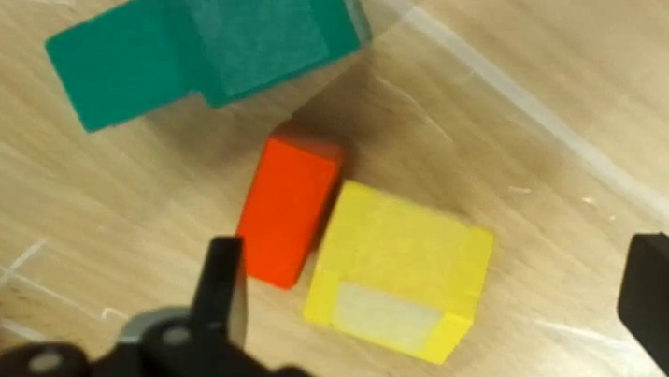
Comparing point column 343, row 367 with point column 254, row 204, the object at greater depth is point column 343, row 367.
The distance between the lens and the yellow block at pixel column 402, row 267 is 16.4 cm.
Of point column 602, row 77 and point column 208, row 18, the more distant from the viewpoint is point column 602, row 77.
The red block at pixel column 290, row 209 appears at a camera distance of 17.2 cm.
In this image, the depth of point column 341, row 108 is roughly 19.3 cm.
